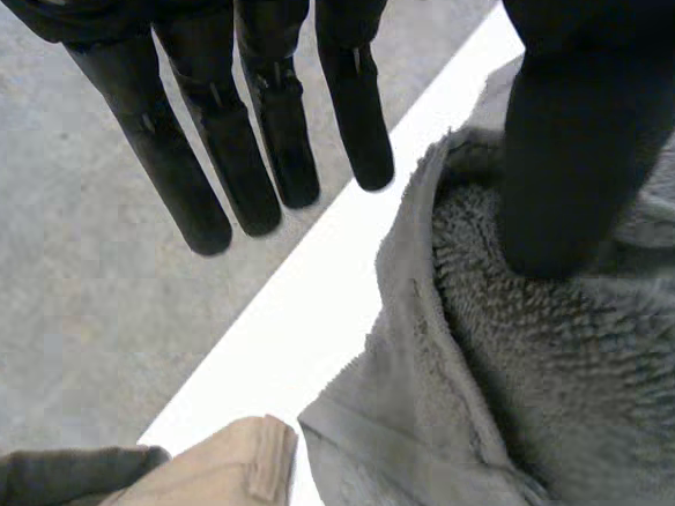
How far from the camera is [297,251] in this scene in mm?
652

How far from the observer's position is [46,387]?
559 millimetres

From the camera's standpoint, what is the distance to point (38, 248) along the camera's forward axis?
1.820ft

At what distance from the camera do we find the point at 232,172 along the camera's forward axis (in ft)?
0.448

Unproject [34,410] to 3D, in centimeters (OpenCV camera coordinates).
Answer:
(-37.5, 19.5, 55.4)

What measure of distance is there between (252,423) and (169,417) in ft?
1.148

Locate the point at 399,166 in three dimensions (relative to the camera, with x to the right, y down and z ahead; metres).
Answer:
(0.074, -0.102, 0.542)

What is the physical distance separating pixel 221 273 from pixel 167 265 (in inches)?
2.86

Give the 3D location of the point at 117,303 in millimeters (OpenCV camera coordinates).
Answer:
(-286, 66, 589)

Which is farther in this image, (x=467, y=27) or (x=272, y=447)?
(x=467, y=27)

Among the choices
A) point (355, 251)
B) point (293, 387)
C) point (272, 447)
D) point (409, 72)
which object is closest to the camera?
point (272, 447)

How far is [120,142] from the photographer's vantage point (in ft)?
1.929

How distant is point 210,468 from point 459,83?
542 mm

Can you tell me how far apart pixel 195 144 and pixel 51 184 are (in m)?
0.183

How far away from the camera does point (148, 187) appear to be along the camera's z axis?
0.602m

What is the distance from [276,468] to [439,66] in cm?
71.4

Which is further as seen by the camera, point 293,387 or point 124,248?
point 124,248

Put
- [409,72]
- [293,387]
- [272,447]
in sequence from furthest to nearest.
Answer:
[409,72], [293,387], [272,447]

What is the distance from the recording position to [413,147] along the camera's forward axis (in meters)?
0.552

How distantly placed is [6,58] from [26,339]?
33.6 centimetres

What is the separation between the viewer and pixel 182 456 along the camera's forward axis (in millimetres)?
272

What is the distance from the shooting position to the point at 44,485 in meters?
0.269
